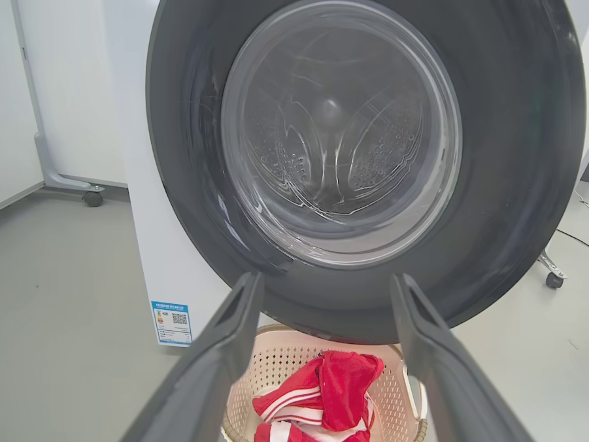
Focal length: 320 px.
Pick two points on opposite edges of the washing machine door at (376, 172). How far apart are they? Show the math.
Actual size ≈ 45.8 cm
Opposite edges: (158, 172), (577, 172)
Apparent size = 577 − 158 = 419 px
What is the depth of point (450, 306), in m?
0.344
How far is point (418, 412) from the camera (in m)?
0.448
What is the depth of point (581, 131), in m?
0.237
